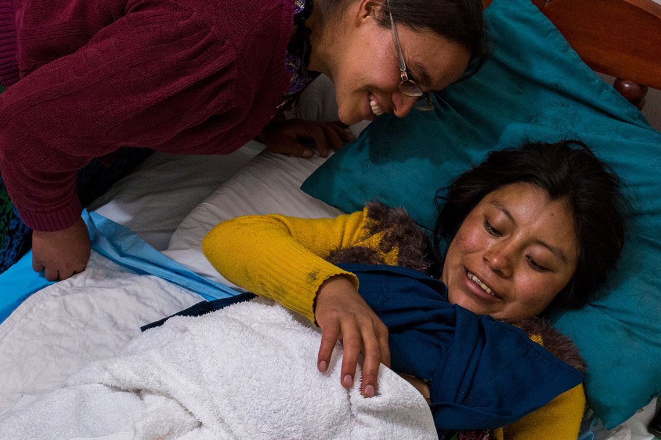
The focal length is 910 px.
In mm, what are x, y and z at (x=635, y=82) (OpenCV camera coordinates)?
(553, -250, 1631)

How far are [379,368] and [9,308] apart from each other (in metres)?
0.73

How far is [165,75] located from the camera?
132 cm

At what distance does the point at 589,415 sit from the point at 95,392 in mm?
770

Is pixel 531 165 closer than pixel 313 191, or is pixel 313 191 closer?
pixel 531 165

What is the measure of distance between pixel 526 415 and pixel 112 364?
0.60m

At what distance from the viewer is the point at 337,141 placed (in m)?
1.91

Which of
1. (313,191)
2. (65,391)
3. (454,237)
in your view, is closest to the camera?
(65,391)

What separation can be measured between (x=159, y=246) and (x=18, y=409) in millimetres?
621

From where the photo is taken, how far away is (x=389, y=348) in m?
1.32

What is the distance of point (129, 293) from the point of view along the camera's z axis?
5.34ft

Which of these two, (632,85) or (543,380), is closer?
(543,380)

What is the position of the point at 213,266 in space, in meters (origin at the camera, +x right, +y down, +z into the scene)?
(-0.20, 0.08, 1.55)

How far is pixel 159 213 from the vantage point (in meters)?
1.86

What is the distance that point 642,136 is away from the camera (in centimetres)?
157

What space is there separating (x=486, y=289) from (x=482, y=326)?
62mm

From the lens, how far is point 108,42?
1.33 m

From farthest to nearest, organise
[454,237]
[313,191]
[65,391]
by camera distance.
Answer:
[313,191] → [454,237] → [65,391]

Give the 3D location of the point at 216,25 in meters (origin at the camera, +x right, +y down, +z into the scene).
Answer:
(-0.16, -0.28, 1.32)

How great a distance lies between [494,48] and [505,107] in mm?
107

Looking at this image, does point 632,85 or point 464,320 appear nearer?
point 464,320

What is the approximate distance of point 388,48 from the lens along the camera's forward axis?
4.35 ft

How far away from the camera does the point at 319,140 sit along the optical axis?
6.21ft
